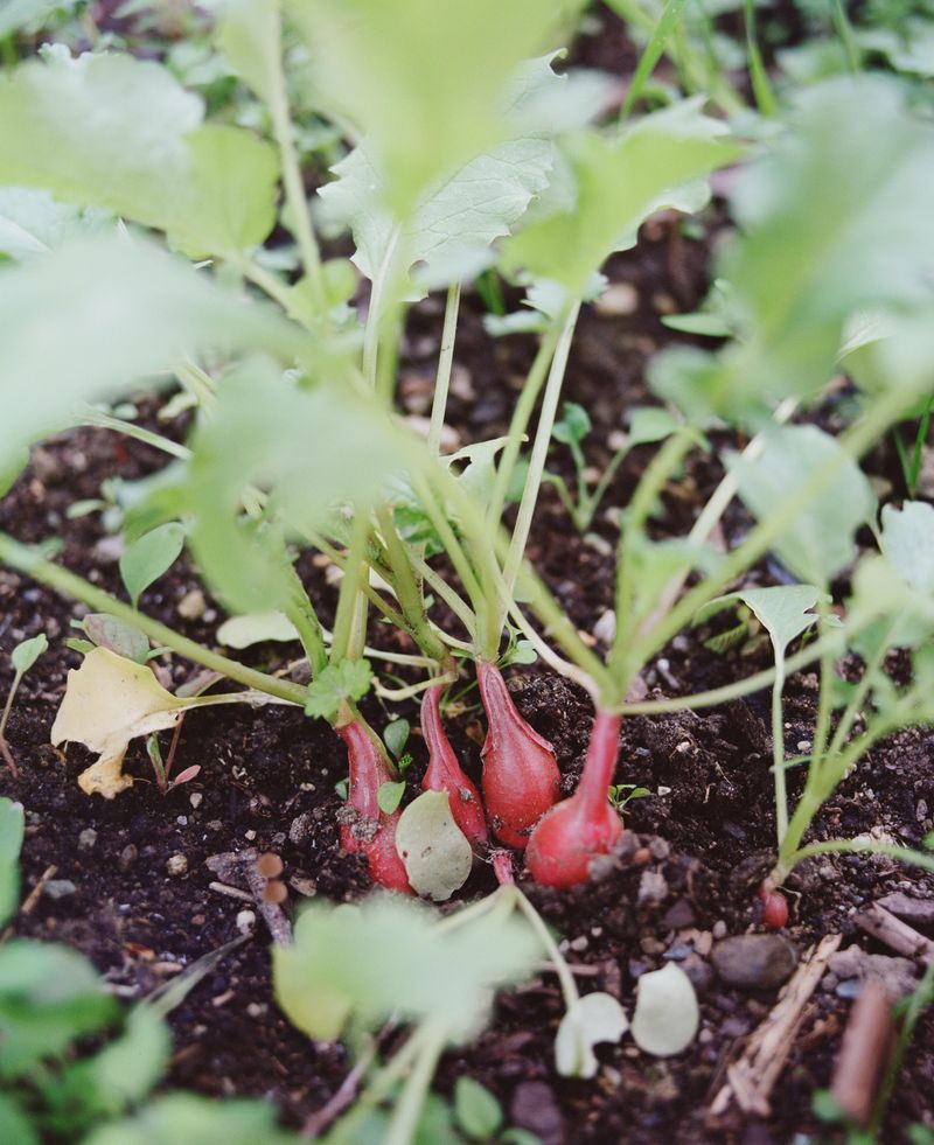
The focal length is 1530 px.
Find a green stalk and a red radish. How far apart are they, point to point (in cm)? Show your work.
Green stalk: at (539, 452), depth ≈ 41.7 cm
Red radish: at (514, 765), depth ≈ 40.1 cm
Gap across the image ≈ 8.3 cm
Depth gap = 41.7 - 40.1 = 1.6 cm
Straight-line distance = √(gap across the image² + depth gap²) = √(8.3² + 1.6²) = 8.5 cm
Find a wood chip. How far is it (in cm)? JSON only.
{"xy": [772, 1039], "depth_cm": 36.2}
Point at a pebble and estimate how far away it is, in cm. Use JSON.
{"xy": [754, 961], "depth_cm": 37.0}
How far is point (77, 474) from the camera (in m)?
0.542
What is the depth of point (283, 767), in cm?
43.3
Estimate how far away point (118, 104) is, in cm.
34.7
